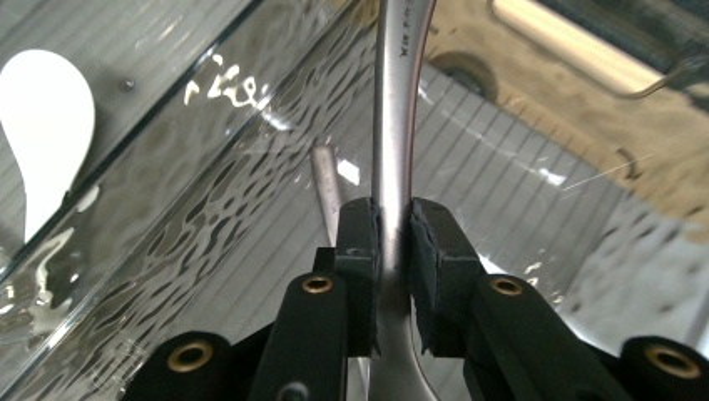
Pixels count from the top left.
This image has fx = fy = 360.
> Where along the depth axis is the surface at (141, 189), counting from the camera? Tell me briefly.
12.0 centimetres.
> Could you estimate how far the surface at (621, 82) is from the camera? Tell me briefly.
It's 16.5 centimetres away.
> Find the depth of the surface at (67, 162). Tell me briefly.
17.6 centimetres, roughly.
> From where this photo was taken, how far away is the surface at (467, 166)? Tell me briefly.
Somewhere near 19.3 centimetres.
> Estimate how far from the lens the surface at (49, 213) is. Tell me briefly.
Approximately 17.0 centimetres.
